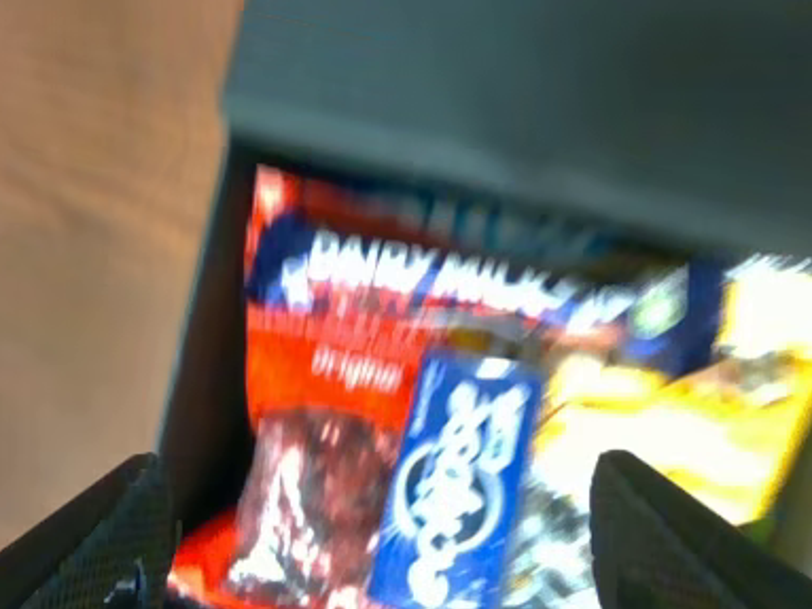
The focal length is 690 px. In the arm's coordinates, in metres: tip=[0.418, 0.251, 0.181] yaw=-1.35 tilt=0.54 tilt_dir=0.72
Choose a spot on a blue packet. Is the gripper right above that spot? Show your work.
Blue packet: at (475, 397)
Where the gripper would land: (479, 386)
Offset right in the image ≈ -0.001 m
Offset up in the image ≈ -0.004 m
Image right, in the arm's axes = (cos(yaw), sin(yaw)) = (cos(-1.35), sin(-1.35)) = (0.219, -0.976)
Image up, in the arm's axes = (-sin(yaw), cos(yaw)) = (0.976, 0.219)
Move = offset right × image right + offset up × image up = -0.001 × (0.219, -0.976) + (-0.004) × (0.976, 0.219) = (-0.004, 0.000) m
Target = tip + move = (0.418, 0.251) + (-0.004, 0.000) = (0.414, 0.251) m
Distance to move = √((-0.004)² + 0.000²) = 0.004 m
Lined up (within 0.02 m)? 0.004 < 0.02, so yes
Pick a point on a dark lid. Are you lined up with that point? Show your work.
Dark lid: at (668, 54)
Where the gripper would land: (479, 386)
Offset right in the image ≈ 0.051 m
Offset up in the image ≈ 0.091 m
Image right, in the arm's axes = (cos(yaw), sin(yaw)) = (cos(-1.35), sin(-1.35)) = (0.219, -0.976)
Image up, in the arm's axes = (-sin(yaw), cos(yaw)) = (0.976, 0.219)
Move = offset right × image right + offset up × image up = 0.051 × (0.219, -0.976) + 0.091 × (0.976, 0.219) = (0.100, -0.030) m
Target = tip + move = (0.418, 0.251) + (0.100, -0.030) = (0.518, 0.221) m
Distance to move = √(0.100² + (-0.030)²) = 0.104 m
Lined up (within 0.02 m)? 0.104 ≥ 0.02, so no
